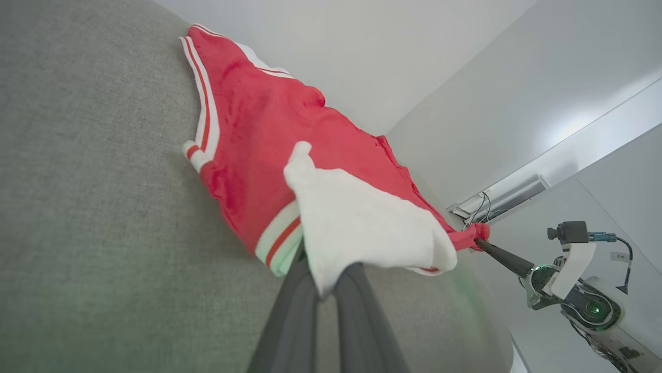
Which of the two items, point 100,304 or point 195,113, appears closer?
point 100,304

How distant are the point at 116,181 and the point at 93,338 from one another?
0.081 m

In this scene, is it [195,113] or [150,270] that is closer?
[150,270]

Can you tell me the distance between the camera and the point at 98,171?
0.457 ft

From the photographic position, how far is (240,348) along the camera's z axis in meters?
0.141

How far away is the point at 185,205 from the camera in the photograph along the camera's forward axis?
162 millimetres

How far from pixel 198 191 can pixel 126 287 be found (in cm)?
7.0

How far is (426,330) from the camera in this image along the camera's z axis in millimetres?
267

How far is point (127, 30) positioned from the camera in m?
0.228

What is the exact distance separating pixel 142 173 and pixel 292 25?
46.6 centimetres

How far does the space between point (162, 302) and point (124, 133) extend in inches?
4.38

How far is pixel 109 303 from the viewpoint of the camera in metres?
0.113

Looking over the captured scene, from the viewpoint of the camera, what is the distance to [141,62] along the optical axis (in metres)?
0.211

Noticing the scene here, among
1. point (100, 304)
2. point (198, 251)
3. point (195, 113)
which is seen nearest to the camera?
point (100, 304)

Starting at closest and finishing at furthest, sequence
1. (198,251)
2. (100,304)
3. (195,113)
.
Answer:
(100,304)
(198,251)
(195,113)

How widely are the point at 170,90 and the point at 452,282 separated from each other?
431 millimetres

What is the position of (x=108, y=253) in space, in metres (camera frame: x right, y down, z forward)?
(-0.111, 0.037, 0.122)

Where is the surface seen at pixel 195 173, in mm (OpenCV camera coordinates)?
(-97, -3, 181)

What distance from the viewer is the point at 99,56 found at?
186 mm

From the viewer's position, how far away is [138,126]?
173 mm

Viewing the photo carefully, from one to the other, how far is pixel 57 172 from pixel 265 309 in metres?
0.138

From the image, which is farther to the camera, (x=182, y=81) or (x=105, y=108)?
(x=182, y=81)

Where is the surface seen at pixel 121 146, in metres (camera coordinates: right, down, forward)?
(-0.132, -0.020, 0.156)
